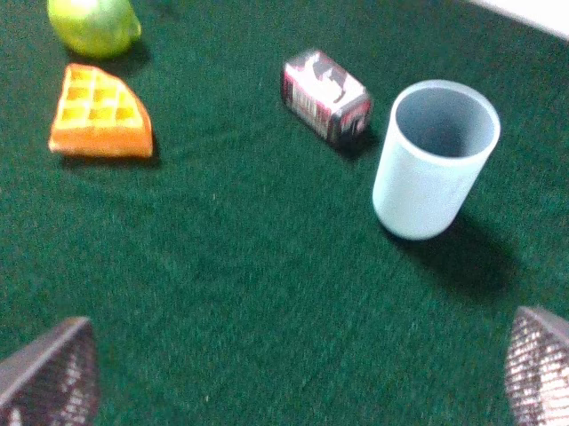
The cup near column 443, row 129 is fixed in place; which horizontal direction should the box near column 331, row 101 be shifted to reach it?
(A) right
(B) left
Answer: A
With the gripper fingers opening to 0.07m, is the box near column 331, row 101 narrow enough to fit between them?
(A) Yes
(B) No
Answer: A
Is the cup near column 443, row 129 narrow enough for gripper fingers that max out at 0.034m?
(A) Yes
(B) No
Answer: B
